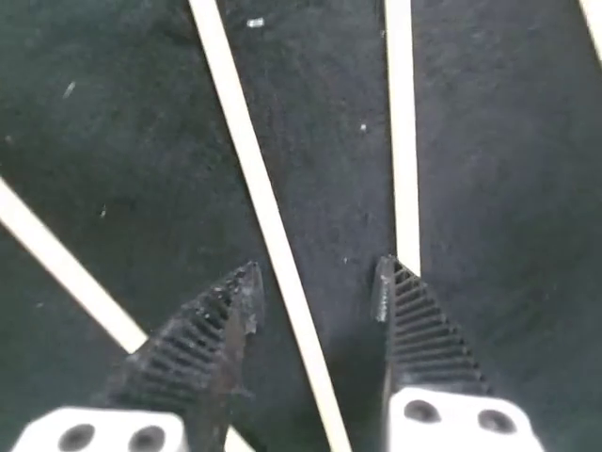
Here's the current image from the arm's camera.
Operator: How far does the surface at 551,210 sit from the surface at 562,119, in millimetres? Digits only.
Robot: 26
Operator: Depth estimate for the surface at 551,210, please. (Unit: millimetres) Digits only.
Robot: 124
Operator: Which of the two, the surface at 48,104 or the surface at 509,389, is further from the camera?
Robot: surface at 509,389
Operator: Give me the depth of the surface at 117,157. (Unit: millimetres) Digits only.
Robot: 116
